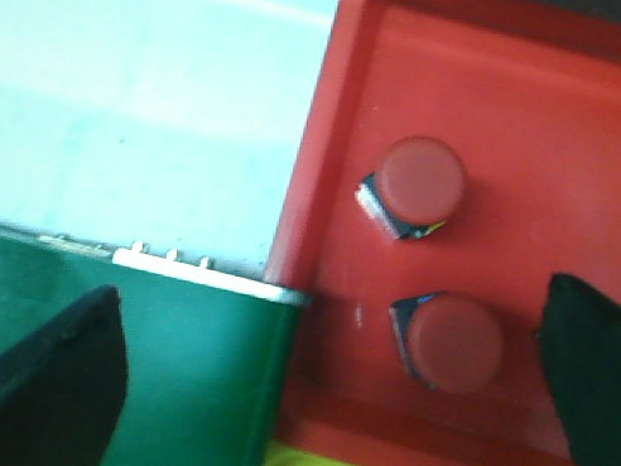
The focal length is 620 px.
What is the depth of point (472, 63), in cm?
34.3
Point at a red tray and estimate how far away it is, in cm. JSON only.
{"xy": [600, 154], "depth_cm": 33.6}
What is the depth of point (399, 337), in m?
0.29
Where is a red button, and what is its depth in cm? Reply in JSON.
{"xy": [419, 173], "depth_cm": 25.2}
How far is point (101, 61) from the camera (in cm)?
33.6
